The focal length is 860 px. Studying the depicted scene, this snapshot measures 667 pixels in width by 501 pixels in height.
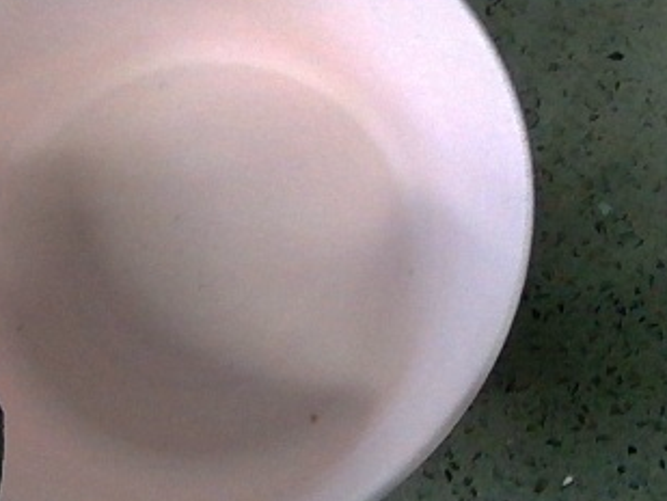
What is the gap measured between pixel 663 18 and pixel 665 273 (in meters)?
0.057

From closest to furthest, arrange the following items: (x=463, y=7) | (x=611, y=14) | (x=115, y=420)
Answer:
(x=463, y=7)
(x=115, y=420)
(x=611, y=14)

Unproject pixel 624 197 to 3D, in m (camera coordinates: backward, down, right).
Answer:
(-0.176, -0.011, 0.059)

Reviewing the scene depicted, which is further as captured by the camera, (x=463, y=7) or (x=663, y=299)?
(x=663, y=299)

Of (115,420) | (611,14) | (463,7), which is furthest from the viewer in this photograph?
(611,14)

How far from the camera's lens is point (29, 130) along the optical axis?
0.177 meters

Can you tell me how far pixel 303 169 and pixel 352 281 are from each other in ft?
0.085

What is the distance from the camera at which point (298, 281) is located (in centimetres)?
17.1

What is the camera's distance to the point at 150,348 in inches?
6.60

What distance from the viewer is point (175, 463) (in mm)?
161

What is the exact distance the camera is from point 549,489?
16.2cm

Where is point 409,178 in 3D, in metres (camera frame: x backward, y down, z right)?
(-0.175, -0.015, 0.015)

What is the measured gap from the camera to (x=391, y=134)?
0.576ft

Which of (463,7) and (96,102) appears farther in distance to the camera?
(96,102)

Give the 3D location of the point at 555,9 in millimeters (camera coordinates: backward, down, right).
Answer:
(-188, -53, 48)

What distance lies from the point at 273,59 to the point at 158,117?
1.08 inches

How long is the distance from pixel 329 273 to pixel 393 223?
1.7 centimetres

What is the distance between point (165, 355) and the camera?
6.59 inches

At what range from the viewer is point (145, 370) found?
6.56 inches

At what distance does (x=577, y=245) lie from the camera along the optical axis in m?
0.174

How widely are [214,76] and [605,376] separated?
10.0 centimetres

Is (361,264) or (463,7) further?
(361,264)
